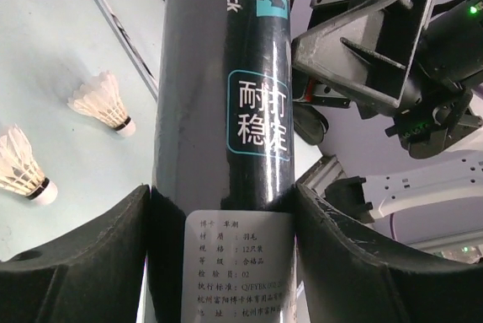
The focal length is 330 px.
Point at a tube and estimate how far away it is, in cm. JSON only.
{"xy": [221, 255], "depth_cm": 11.5}
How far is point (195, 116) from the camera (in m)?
0.129
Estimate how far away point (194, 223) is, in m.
0.119
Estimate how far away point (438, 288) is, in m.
0.048
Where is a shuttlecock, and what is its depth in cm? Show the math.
Position in the image: (2, 164)
Edges: (4, 189), (23, 133)
Size in the image = √((23 − 4)² + (189 − 133)²) = 59 px
Real size ≈ 5.4 cm
Depth = focal length × real size / size in the image = 330 × 5.4 / 59 = 30.2 cm
